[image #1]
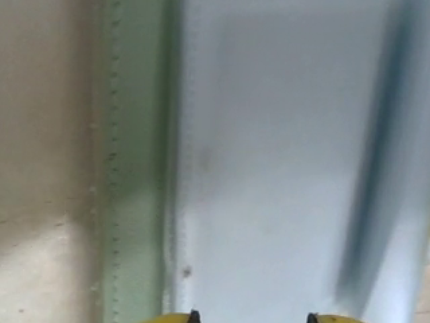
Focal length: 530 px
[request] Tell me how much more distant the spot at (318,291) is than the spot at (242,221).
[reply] By about 27 mm.
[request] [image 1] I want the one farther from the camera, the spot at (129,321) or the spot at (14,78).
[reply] Probably the spot at (129,321).
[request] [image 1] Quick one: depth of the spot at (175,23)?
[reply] Somewhere near 98 mm.
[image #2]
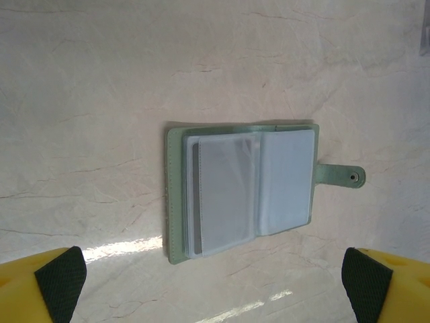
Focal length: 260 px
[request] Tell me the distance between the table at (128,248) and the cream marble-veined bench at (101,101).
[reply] That's roughly 103 mm.
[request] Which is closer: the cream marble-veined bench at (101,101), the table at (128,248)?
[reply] The cream marble-veined bench is closest.
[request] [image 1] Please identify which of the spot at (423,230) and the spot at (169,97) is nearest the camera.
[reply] That would be the spot at (169,97).
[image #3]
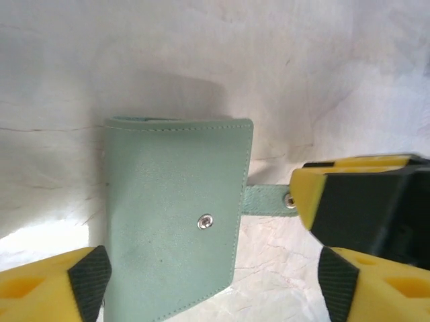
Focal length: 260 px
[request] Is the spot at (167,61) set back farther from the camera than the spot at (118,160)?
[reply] Yes
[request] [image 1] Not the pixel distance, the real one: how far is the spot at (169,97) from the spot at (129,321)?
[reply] They're about 50 mm apart.
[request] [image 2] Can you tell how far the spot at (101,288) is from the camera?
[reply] I'd estimate 183 mm.
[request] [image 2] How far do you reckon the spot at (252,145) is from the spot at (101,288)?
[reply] The distance is about 153 mm.
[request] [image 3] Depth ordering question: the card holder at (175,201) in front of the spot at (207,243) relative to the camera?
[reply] Yes
